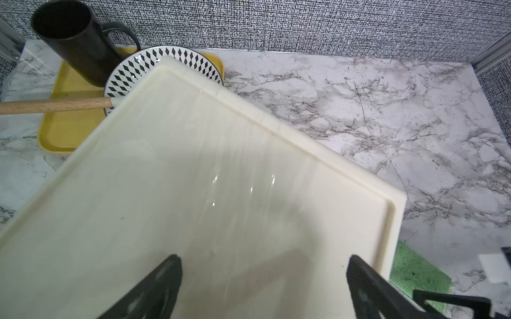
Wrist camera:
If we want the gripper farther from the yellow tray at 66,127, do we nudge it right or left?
right
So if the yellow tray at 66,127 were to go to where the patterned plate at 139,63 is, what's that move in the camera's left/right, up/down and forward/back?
right: 11.1 centimeters, up: 11.6 centimeters, forward: 2.1 centimeters
